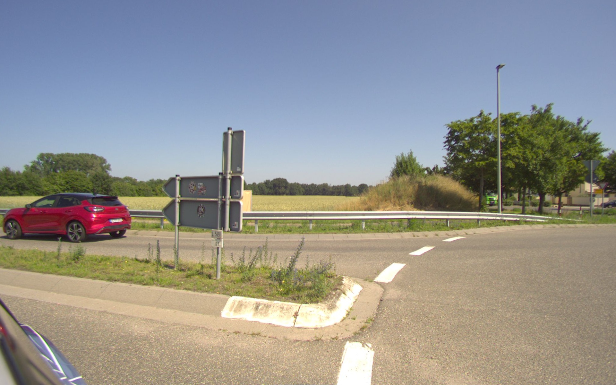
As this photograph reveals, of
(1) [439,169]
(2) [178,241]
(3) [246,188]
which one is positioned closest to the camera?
(3) [246,188]

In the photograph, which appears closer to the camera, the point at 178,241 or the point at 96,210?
the point at 96,210

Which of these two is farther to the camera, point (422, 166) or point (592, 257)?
point (422, 166)

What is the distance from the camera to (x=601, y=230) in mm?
14196

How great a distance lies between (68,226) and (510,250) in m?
12.8

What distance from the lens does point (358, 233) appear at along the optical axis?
37.1ft

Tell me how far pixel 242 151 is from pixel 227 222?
102 cm

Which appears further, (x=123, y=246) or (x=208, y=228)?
(x=123, y=246)

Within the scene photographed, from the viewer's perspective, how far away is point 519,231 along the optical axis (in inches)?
530

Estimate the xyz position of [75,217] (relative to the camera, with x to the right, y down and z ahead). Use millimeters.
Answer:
(-7027, 787, 9896)

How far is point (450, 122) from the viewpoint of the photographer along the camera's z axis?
25705 millimetres

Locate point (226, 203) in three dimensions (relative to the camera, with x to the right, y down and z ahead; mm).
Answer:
(-1126, 173, 4712)

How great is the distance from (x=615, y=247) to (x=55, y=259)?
1353 centimetres

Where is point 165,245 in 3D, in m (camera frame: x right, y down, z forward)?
(-4.19, 1.60, 9.74)

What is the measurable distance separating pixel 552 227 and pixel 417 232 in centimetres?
864

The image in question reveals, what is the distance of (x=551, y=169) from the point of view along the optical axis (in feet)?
80.1

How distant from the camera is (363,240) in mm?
10711

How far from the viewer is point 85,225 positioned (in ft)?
32.2

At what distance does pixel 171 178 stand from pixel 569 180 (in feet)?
109

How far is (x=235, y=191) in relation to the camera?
4.70 metres

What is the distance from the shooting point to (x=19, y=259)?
6374 millimetres

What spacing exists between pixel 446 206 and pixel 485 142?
5.58 meters

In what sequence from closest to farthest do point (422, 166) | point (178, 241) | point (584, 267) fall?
point (584, 267)
point (178, 241)
point (422, 166)
